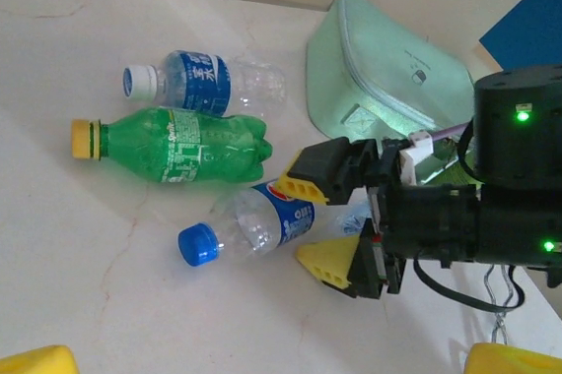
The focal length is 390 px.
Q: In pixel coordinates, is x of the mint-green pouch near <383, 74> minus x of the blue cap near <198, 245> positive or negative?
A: Positive
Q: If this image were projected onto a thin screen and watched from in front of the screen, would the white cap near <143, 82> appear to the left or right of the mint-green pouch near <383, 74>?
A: Left
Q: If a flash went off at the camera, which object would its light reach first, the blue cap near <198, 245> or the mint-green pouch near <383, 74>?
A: The blue cap
